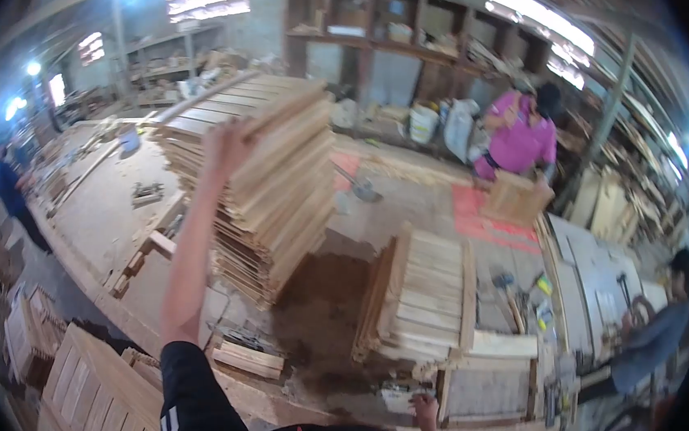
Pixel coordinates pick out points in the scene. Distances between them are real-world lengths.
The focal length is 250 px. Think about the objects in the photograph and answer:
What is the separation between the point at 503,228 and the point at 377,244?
0.79 metres

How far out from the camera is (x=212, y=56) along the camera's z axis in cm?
354.5

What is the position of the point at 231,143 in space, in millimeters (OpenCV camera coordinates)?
(-193, -124, 389)

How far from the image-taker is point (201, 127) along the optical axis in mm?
474

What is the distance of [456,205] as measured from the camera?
1.31 metres

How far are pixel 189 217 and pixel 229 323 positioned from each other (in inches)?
25.17

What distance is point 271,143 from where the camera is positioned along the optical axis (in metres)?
0.54

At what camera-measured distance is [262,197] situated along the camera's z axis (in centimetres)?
58.8

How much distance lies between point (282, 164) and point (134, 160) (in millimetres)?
1754

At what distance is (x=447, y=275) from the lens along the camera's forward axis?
0.78 m

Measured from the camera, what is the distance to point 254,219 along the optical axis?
1.944 ft

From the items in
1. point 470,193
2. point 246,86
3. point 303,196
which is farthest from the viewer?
point 470,193

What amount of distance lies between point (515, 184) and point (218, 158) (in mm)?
1440

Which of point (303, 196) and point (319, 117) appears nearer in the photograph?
point (319, 117)

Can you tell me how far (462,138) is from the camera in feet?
9.07

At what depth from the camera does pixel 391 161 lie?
1580 millimetres

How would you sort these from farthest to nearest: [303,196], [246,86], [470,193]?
[470,193]
[303,196]
[246,86]

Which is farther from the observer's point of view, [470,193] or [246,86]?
[470,193]

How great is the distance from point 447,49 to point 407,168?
1842 mm

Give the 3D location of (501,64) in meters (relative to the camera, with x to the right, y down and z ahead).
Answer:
(1.670, -1.579, 1.915)

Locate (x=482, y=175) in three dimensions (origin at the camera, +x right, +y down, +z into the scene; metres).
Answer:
(0.942, -0.271, 1.509)

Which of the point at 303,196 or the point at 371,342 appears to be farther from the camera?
the point at 303,196

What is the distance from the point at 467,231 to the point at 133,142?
8.416 feet
